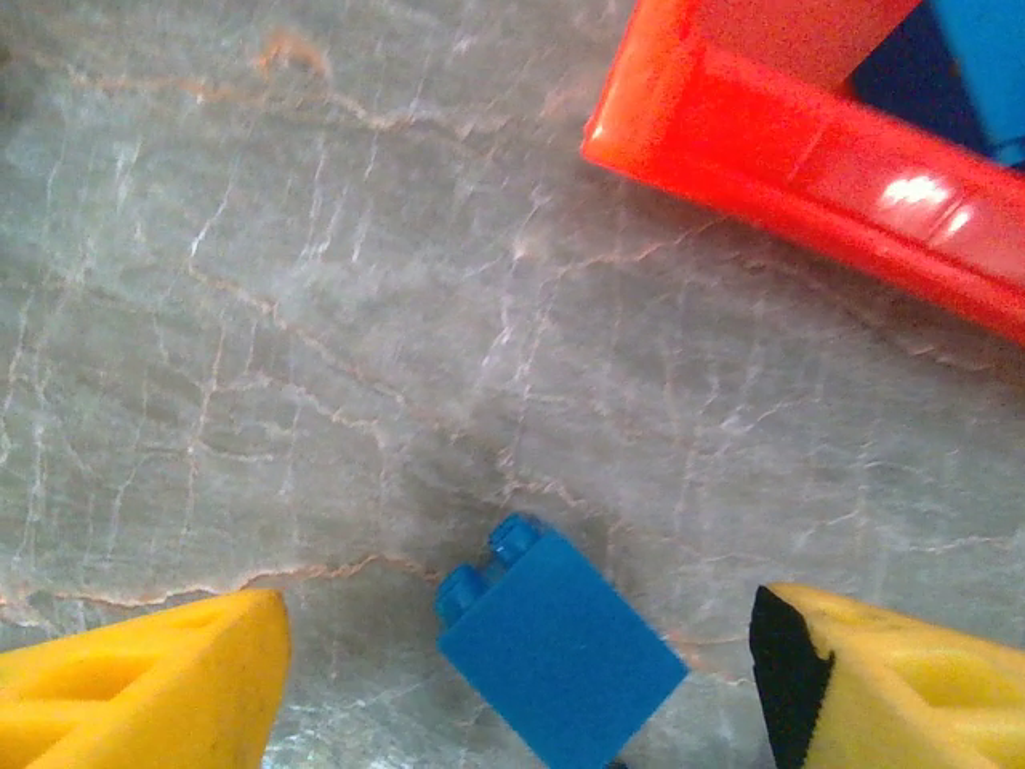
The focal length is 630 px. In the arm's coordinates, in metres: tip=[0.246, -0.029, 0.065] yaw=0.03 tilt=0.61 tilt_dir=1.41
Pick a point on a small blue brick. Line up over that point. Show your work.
Small blue brick: at (538, 633)
Where the gripper would land: (496, 589)
Offset right in the image ≈ 0.008 m
Offset up in the image ≈ -0.008 m
Image right, in the arm's axes = (cos(yaw), sin(yaw)) = (cos(0.03), sin(0.03)) = (1.000, 0.030)
Image up, in the arm's axes = (-sin(yaw), cos(yaw)) = (-0.030, 1.000)
Move = offset right · image right + offset up · image up = 0.008 · (1.000, 0.030) + (-0.008) · (-0.030, 1.000) = (0.008, -0.008) m
New position = tip + move = (0.246, -0.029) + (0.008, -0.008) = (0.254, -0.037) m
Length of the move = √(0.008² + (-0.008)²) = 0.011 m
Lined up to begin with (within 0.02 m)? 0.011 < 0.02, so yes
